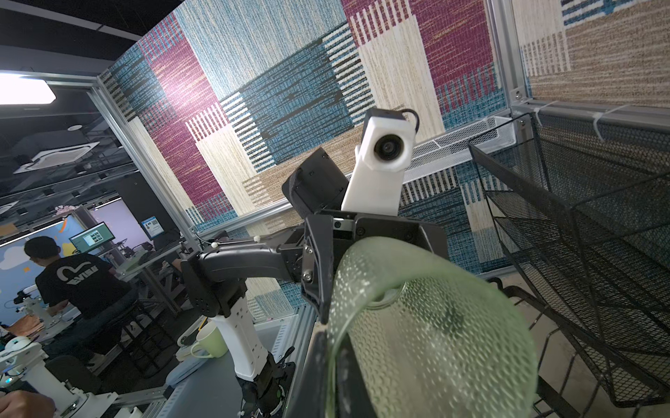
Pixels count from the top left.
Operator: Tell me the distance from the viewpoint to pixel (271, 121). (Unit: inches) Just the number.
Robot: 26
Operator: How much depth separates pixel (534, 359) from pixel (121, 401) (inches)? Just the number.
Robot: 31
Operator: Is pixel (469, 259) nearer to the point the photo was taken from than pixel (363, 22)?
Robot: no
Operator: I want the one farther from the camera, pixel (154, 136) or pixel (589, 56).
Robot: pixel (154, 136)
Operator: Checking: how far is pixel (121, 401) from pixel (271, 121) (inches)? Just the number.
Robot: 43
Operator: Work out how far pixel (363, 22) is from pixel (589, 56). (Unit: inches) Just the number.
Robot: 16
